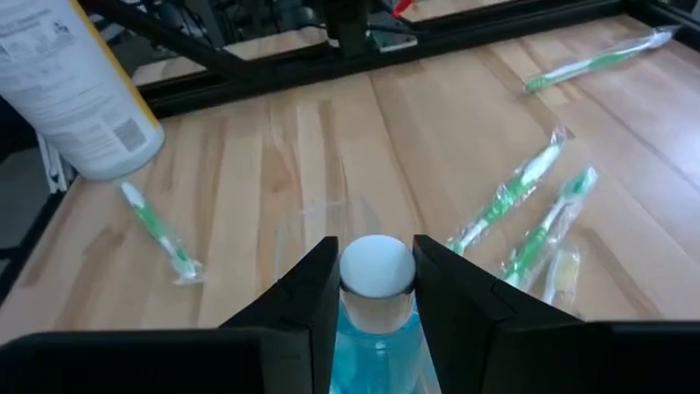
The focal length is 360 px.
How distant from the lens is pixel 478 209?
11.53 inches

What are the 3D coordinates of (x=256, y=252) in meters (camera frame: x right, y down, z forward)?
(-0.077, 0.049, 0.302)

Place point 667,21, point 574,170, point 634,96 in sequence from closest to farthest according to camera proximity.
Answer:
1. point 574,170
2. point 634,96
3. point 667,21

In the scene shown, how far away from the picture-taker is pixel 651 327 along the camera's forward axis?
0.04 metres

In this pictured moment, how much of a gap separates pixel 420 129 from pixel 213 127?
253 mm

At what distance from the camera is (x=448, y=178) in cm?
32.1

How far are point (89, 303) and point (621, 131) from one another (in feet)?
1.62

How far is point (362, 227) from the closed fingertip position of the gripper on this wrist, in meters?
0.19

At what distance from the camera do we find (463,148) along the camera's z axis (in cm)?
34.4

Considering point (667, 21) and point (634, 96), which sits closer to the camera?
point (634, 96)

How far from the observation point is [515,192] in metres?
0.29

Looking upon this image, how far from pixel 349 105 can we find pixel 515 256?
0.26 meters

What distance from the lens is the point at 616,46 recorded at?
0.41 metres

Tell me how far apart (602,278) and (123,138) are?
45.5 centimetres

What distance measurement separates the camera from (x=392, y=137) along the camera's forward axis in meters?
0.37

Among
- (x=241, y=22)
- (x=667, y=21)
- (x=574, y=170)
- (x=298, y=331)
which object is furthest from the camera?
(x=241, y=22)

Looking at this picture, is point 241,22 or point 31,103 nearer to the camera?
point 31,103

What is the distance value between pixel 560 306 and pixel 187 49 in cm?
45.1

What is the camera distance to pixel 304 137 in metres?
0.40

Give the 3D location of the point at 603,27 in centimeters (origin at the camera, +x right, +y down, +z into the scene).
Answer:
(32.6, -21.2, 44.8)

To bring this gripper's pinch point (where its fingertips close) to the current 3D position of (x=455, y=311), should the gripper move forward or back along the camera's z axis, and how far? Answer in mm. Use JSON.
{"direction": "back", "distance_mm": 32}

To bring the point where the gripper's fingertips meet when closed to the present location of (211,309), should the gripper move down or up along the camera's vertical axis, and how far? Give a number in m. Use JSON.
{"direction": "down", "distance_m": 0.069}

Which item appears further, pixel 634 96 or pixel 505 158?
pixel 634 96

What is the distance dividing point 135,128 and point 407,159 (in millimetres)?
298

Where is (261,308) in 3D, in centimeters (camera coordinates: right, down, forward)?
(-1.6, 2.1, 6.5)

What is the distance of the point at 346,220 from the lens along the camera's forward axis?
309 millimetres

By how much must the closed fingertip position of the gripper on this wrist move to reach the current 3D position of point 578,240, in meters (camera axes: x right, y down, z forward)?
(0.159, 0.015, 0.150)
